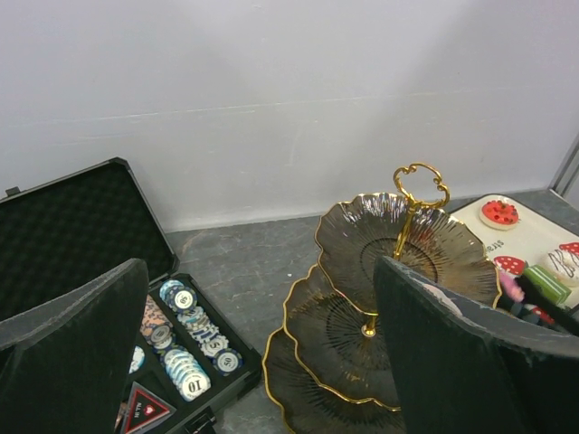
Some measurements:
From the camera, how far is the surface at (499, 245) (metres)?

0.757 metres

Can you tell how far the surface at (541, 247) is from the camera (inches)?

29.8 inches

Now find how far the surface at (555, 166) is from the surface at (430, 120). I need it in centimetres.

36.0 centimetres

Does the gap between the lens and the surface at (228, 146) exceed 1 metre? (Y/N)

N

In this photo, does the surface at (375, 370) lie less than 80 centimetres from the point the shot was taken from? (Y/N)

Y

